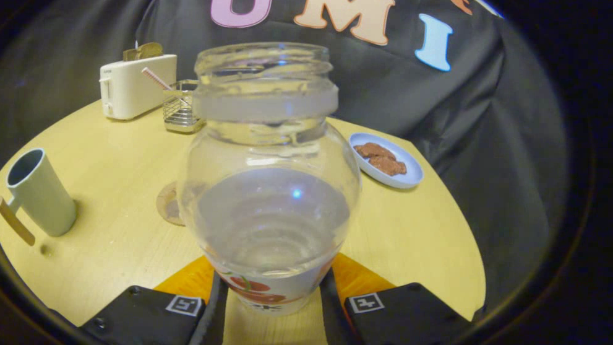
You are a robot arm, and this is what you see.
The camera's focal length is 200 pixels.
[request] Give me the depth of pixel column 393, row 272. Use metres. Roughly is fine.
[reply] The camera is 0.24 m from pixel column 393, row 272.
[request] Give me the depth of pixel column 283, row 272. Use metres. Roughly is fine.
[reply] The camera is 0.07 m from pixel column 283, row 272.
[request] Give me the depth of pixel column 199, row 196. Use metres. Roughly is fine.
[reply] The camera is 0.06 m from pixel column 199, row 196.
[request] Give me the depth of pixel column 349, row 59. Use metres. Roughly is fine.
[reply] The camera is 0.61 m from pixel column 349, row 59.
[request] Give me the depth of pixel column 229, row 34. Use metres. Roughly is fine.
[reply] The camera is 0.58 m from pixel column 229, row 34.
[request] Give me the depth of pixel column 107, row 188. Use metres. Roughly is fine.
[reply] The camera is 0.21 m from pixel column 107, row 188.
